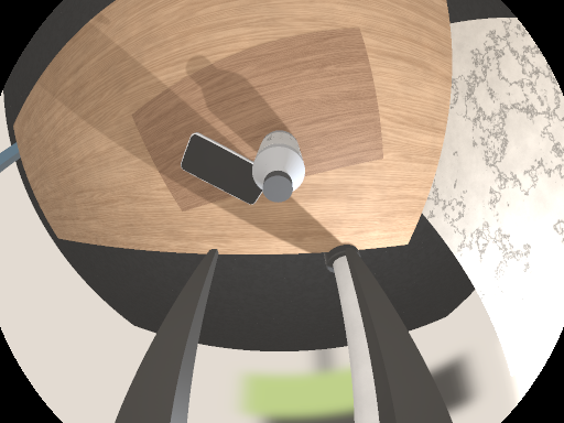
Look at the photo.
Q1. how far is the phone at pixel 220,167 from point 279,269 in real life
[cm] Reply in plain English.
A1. About 140.7 centimetres apart.

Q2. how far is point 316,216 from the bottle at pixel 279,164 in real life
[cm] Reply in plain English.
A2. About 21.2 centimetres apart.

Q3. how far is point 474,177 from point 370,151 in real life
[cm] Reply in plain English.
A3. About 35.1 centimetres apart.

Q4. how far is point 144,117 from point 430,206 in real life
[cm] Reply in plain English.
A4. About 82.7 centimetres apart.

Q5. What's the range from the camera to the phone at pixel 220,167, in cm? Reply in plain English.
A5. Roughly 31.1 centimetres from the viewpoint.

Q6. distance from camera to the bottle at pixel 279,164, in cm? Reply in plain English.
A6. Its depth is about 19.4 centimetres.

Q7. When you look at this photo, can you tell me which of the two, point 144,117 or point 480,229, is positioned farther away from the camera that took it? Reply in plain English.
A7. My answer is point 480,229.

